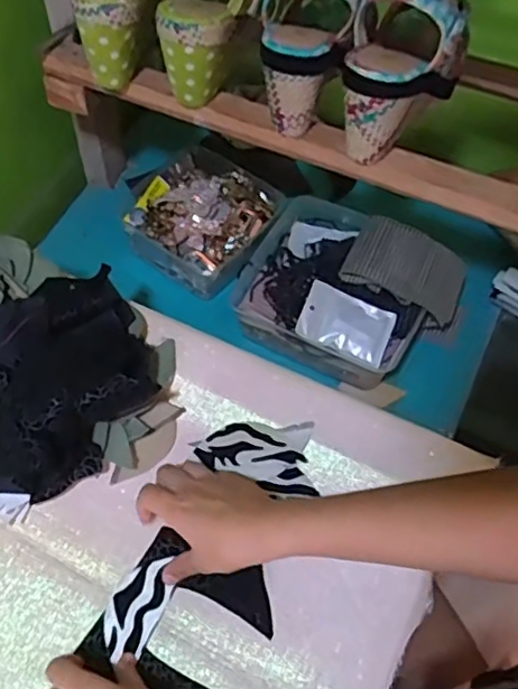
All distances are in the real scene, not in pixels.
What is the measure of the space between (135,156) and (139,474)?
1.816 ft

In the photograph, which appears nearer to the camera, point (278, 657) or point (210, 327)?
point (278, 657)

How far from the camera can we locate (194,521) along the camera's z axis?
479 mm

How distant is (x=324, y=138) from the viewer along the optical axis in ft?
2.06

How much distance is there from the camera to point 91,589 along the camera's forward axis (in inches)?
20.22

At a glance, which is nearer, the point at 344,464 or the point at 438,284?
the point at 344,464

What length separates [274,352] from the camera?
77.2 centimetres

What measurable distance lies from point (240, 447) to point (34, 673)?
24.5 cm

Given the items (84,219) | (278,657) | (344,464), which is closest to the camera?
(278,657)

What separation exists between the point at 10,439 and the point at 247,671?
0.847 feet

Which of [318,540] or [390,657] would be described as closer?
[318,540]

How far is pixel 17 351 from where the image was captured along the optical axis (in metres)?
0.53

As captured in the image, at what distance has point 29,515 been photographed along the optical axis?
54.4 cm

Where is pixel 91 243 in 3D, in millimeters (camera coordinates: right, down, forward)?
(-221, -130, 850)

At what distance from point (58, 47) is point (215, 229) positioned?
0.26 metres

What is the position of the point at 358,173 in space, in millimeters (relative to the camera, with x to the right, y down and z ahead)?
(86, -153, 617)

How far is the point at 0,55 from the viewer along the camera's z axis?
0.74 meters

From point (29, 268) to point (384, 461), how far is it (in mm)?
373

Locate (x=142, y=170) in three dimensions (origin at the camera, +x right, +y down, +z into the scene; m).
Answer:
(-0.168, -0.243, 0.934)

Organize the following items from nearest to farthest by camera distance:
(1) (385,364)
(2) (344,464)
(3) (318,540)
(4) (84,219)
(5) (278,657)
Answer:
(3) (318,540)
(5) (278,657)
(2) (344,464)
(1) (385,364)
(4) (84,219)

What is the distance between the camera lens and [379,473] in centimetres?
57.5

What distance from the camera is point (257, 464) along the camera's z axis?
0.57 metres

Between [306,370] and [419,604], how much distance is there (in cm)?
30.3
